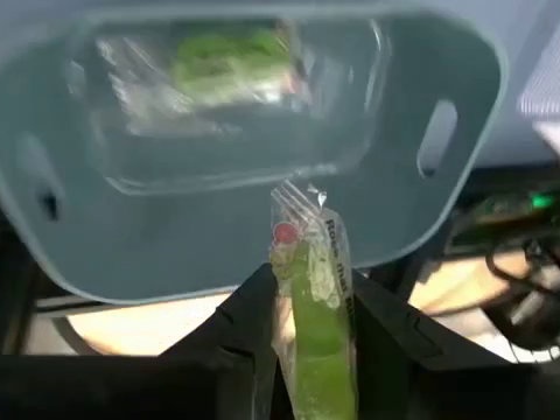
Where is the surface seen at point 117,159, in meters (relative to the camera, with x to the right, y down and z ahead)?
(-0.072, -0.022, 0.165)

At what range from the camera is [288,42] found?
0.145 meters

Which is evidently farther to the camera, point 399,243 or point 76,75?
point 399,243

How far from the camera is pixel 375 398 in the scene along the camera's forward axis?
75 mm

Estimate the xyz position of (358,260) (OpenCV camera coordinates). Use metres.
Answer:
(0.035, 0.023, 0.169)

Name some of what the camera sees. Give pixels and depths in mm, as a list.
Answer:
- green candy [312, 315]: 86 mm
- teal bin [235, 152]: 178 mm

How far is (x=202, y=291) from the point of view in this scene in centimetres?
15.6

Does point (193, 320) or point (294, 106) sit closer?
point (294, 106)

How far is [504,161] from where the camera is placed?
236 mm

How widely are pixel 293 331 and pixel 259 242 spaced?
0.086m

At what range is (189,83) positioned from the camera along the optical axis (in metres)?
0.149

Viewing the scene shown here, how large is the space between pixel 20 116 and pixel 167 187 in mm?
78

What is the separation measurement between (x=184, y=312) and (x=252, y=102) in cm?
16.7

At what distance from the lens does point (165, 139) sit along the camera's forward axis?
166 millimetres

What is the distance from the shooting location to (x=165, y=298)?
0.502 ft

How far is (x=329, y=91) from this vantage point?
0.167m

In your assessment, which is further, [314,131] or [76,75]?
[314,131]

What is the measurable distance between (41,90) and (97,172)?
0.049m
